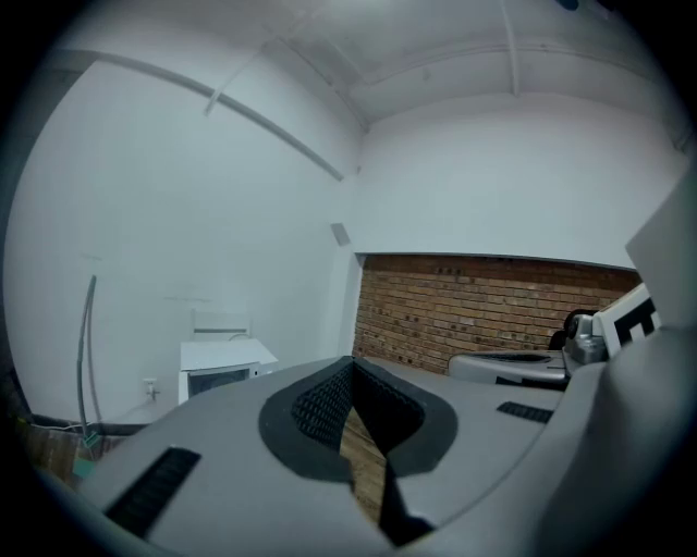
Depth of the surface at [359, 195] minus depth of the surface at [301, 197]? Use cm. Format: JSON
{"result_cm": 37.1}

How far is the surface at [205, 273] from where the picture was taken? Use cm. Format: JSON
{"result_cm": 71.2}

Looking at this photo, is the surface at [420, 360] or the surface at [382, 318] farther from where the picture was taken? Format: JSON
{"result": "surface at [382, 318]"}

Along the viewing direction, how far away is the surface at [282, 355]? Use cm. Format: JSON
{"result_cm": 112.0}

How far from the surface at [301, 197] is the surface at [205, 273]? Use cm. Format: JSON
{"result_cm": 83.2}

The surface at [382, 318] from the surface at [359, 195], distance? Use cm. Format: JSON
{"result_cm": 118.7}

